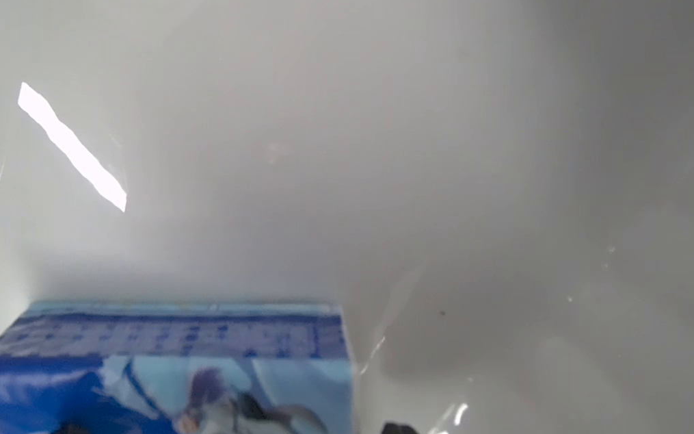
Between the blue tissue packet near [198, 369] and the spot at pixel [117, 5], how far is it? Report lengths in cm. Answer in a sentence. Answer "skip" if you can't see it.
The segment joining the spot at pixel [117, 5] and the blue tissue packet near [198, 369] has a length of 6.5 cm.
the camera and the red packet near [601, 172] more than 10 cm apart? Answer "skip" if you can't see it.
skip
